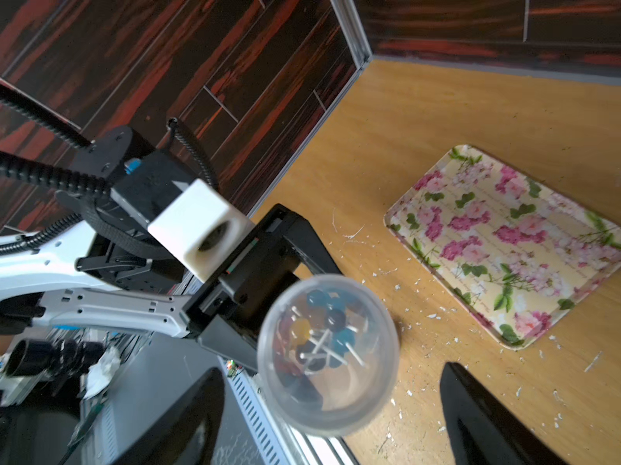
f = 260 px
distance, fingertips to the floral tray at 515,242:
43 centimeters
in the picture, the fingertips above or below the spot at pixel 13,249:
below
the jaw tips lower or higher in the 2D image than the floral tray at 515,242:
lower
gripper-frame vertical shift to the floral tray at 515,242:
11 centimeters down
